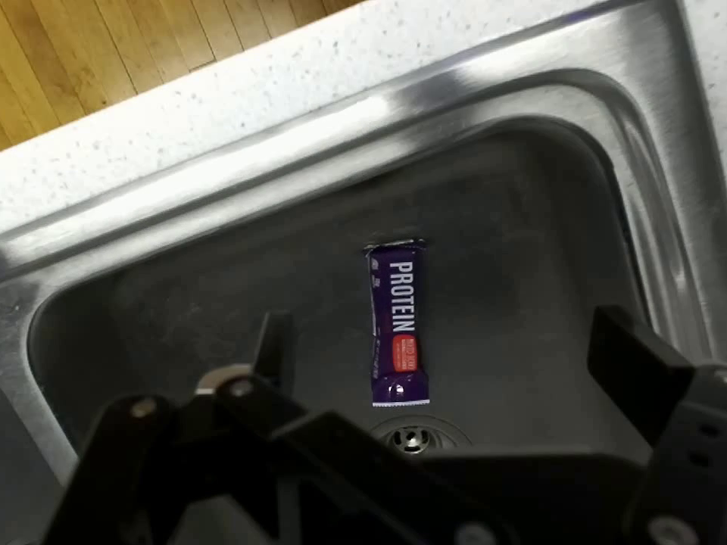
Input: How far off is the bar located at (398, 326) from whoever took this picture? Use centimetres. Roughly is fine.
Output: 44 cm.
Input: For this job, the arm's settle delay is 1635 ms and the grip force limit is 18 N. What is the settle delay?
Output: The settle delay is 1635 ms.
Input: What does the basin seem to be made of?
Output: Stainless steel
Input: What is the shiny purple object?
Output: It is a wrapped protein bar.
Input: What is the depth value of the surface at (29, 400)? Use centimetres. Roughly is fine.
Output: 34 cm.
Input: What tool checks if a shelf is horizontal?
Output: A spirit level
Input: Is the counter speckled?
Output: Yes, the pale counter has small speckles.
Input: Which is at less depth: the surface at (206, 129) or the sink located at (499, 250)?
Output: The surface at (206, 129).
